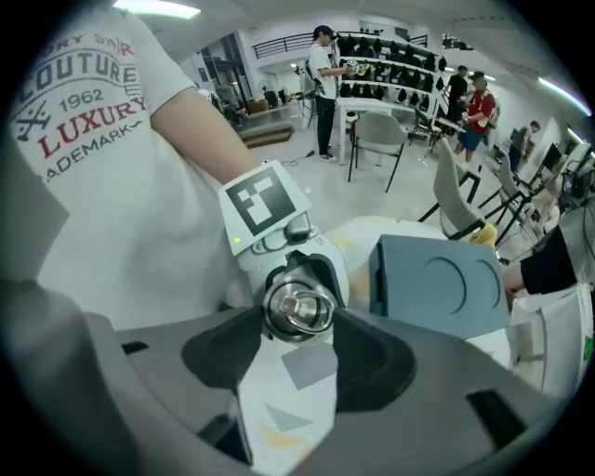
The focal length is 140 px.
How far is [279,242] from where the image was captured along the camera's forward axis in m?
0.150

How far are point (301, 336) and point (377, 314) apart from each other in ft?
0.397

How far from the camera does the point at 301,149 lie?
208.0cm

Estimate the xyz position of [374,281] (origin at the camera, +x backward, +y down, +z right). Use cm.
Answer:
(-19.9, 6.7, 11.5)

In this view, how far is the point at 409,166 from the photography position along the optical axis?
5.094 feet

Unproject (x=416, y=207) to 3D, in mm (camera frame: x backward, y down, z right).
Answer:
(-1190, -321, 1210)

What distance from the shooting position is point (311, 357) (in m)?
0.176

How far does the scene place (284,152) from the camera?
2.114 m

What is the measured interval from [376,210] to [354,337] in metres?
1.408

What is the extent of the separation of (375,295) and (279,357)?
0.590 feet

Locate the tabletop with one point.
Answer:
(286, 410)

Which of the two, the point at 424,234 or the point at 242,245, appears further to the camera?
the point at 424,234

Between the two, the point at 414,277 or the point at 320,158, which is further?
the point at 320,158

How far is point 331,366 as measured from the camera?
0.163 m

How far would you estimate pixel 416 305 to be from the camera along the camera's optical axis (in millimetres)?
131

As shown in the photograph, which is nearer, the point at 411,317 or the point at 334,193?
the point at 411,317

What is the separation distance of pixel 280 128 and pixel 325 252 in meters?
3.282

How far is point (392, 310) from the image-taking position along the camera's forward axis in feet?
0.441
